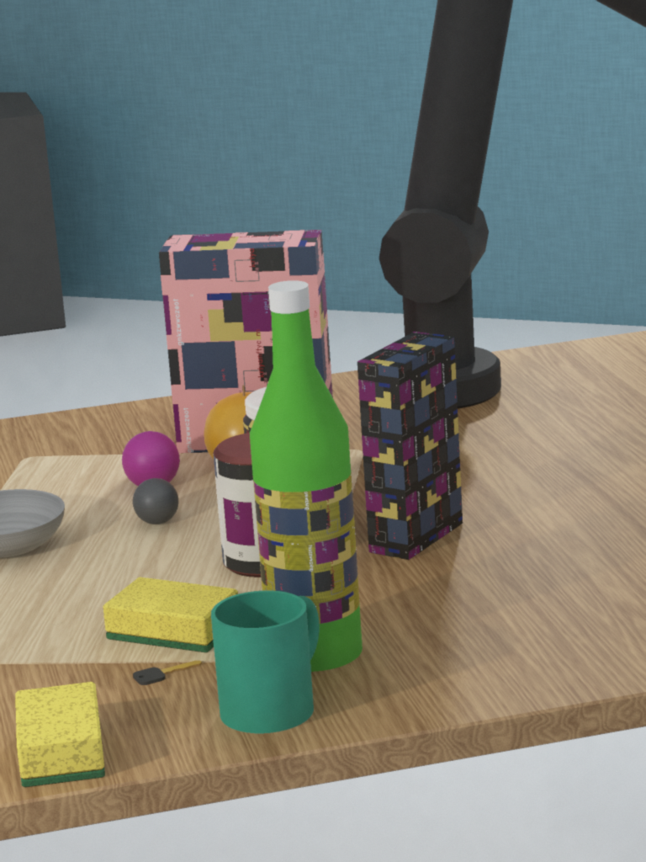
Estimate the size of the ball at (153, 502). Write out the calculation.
True size ≈ 4.2 cm
Edge pixels: (139, 517), (171, 485)
Size in pixels = √((171 - 139)² + (517 - 485)²) = 45 px
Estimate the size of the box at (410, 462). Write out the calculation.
True size ≈ 19.1 cm
Edge pixels: (405, 337), (415, 555)
Size in pixels = √((415 - 405)² + (555 - 337)²) = 218 px
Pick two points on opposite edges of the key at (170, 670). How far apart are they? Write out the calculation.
True size ≈ 5.6 cm
Edge pixels: (134, 679), (201, 663)
Size in pixels = √((201 - 134)² + (679 - 663)²) = 69 px
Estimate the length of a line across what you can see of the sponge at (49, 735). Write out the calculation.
True size ≈ 5.9 cm
Edge pixels: (16, 739), (99, 729)
Size in pixels = √((99 - 16)² + (739 - 729)²) = 84 px
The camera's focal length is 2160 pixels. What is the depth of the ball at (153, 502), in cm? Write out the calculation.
Distance from the camera = focal length · true size / size in pixels = 2160 · 4.2 / 45 = 201.6 cm
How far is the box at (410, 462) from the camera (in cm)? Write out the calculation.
Distance from the camera = focal length · true size / size in pixels = 2160 · 19.1 / 218 = 189.2 cm
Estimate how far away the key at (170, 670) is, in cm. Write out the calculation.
Distance from the camera = focal length · true size / size in pixels = 2160 · 5.6 / 69 = 175.3 cm
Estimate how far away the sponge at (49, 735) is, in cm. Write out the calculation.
Distance from the camera = focal length · true size / size in pixels = 2160 · 5.9 / 84 = 151.7 cm
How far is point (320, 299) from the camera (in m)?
2.138
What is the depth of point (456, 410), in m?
1.922
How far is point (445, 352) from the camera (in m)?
1.892
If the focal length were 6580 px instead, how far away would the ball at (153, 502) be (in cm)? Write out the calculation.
Distance from the camera = focal length · true size / size in pixels = 6580 · 4.2 / 45 = 614.1 cm
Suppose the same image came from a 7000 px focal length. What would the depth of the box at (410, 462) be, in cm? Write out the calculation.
Distance from the camera = focal length · true size / size in pixels = 7000 · 19.1 / 218 = 613.3 cm
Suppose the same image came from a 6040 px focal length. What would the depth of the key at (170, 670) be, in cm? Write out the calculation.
Distance from the camera = focal length · true size / size in pixels = 6040 · 5.6 / 69 = 490.2 cm
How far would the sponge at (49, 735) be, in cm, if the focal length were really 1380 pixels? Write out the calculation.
Distance from the camera = focal length · true size / size in pixels = 1380 · 5.9 / 84 = 96.9 cm
